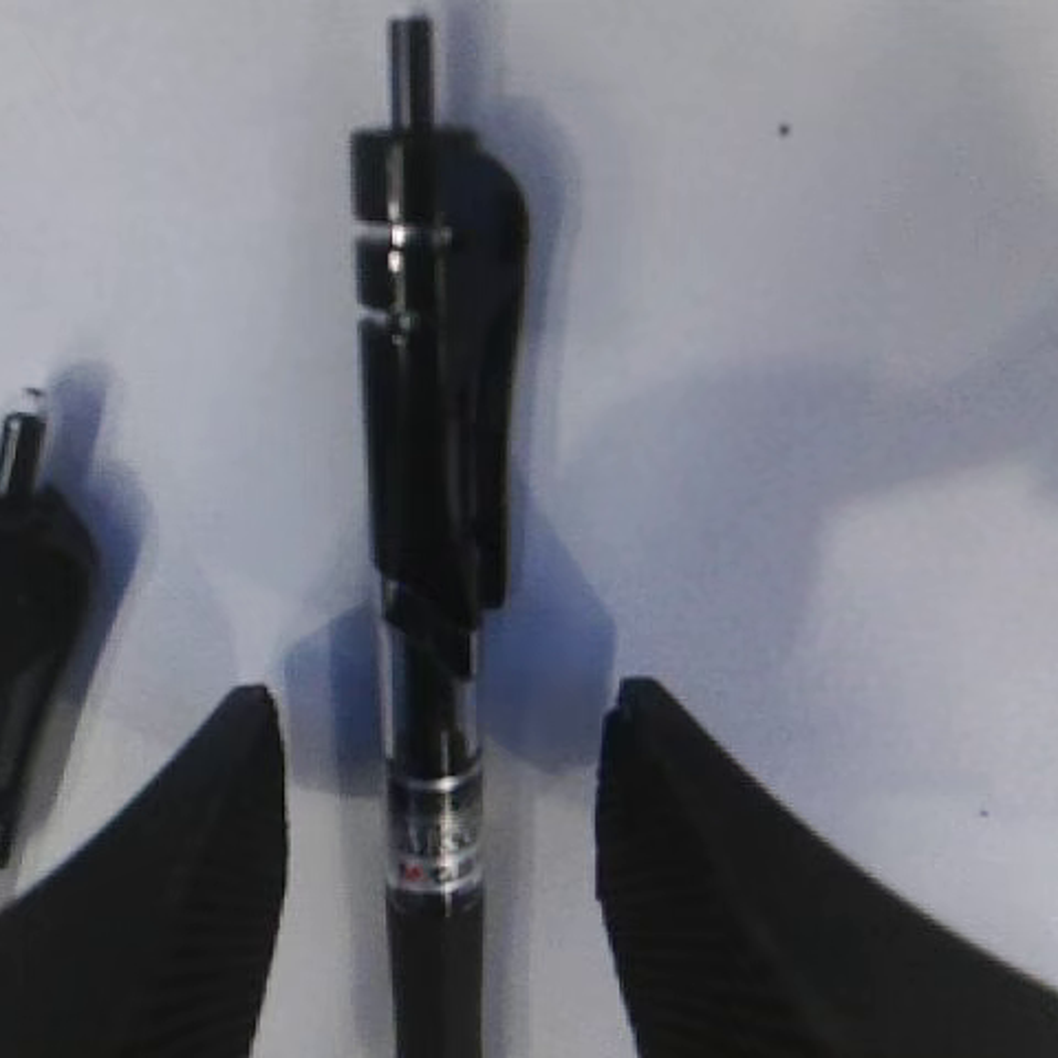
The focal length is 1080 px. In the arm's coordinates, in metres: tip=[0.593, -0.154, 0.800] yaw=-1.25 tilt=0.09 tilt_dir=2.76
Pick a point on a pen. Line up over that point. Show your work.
Pen: pixel (12, 578)
Going straight down, the gripper lands at: (435, 714)
Gap right in the image ~ -0.043 m
Gap up in the image ~ 0.020 m
Image right, in the arm's axes = (cos(yaw), sin(yaw)) = (cos(-1.25), sin(-1.25)) = (0.315, -0.949)
Image up, in the arm's axes = (-sin(yaw), cos(yaw)) = (0.949, 0.315)
Move = gap right * image right + gap up * image up = -0.043 * (0.315, -0.949) + 0.020 * (0.949, 0.315) = (0.005, 0.047) m
New position = tip + move = (0.593, -0.154) + (0.005, 0.047) = (0.598, -0.107) m
Length of the move = sqrt(0.005**2 + 0.047**2) = 0.047 m
Lined up before the move (within 0.02 m)? 0.047 >= 0.02, so no
